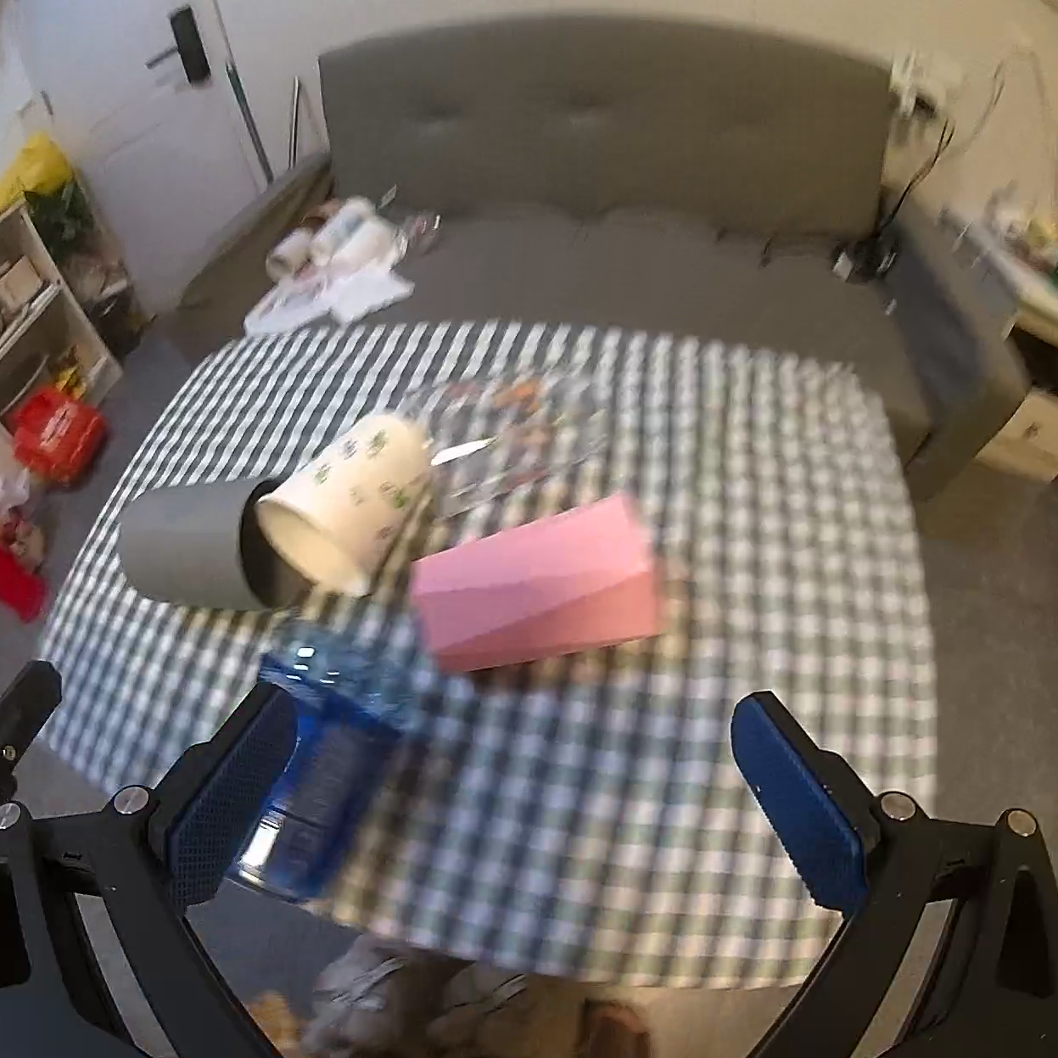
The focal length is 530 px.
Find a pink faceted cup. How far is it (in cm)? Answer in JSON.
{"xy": [543, 585], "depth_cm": 20.6}
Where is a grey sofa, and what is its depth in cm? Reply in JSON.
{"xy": [602, 140], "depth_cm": 77.1}
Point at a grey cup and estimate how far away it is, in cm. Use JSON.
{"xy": [195, 547], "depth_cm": 22.4}
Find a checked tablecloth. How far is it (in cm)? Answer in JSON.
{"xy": [730, 445], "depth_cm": 30.1}
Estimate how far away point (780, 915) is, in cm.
16.4
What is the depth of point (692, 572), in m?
0.259
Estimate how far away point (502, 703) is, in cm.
23.5
